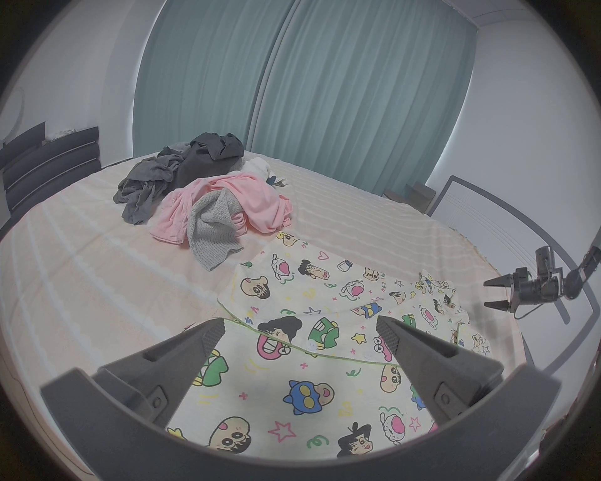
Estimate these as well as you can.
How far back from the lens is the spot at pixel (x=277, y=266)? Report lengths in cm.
28.4
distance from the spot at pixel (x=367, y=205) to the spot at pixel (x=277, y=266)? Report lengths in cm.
72.3
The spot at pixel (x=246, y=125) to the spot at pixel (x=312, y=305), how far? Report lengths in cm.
151.7
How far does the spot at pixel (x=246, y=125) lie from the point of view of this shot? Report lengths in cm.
117.9
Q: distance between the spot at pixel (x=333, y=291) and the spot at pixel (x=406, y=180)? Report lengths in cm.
167.1
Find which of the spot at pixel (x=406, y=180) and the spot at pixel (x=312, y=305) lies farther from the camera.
spot at pixel (x=406, y=180)
